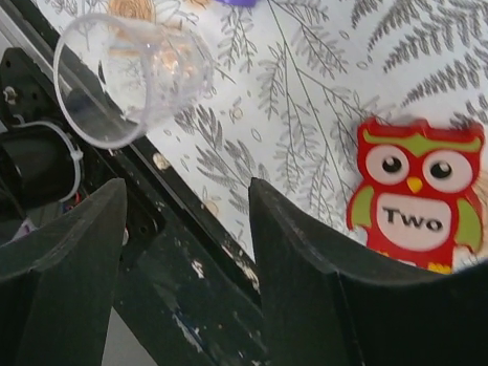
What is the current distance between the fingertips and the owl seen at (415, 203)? I estimate 105 millimetres.
